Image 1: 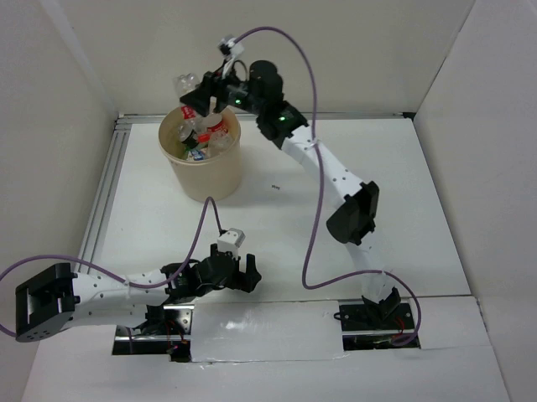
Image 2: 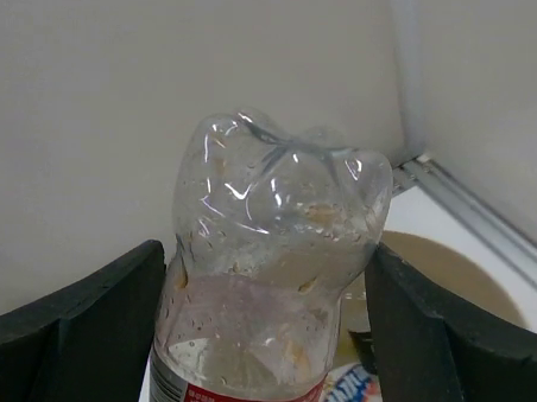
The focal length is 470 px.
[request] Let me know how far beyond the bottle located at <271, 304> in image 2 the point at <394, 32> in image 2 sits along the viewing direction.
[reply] 543mm
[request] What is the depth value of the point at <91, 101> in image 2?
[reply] 562mm
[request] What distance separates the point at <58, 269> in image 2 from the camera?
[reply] 686mm
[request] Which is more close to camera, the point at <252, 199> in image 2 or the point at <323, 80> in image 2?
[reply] the point at <252, 199> in image 2
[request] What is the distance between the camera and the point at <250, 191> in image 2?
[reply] 133mm
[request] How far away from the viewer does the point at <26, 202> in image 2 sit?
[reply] 607mm
